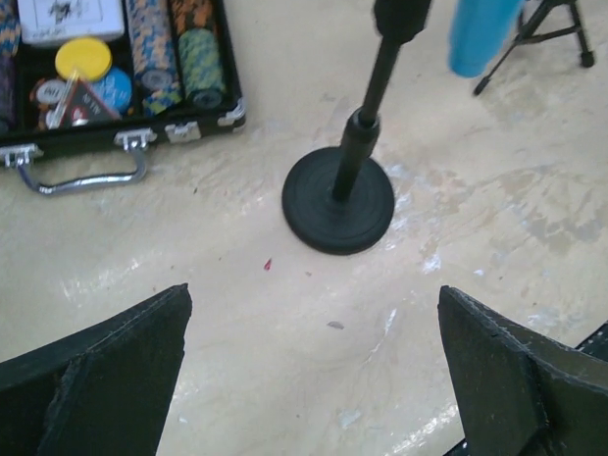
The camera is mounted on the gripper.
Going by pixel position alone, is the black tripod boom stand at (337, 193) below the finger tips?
no
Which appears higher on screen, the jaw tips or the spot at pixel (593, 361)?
the jaw tips
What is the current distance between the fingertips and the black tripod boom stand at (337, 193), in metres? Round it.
approx. 0.24 metres
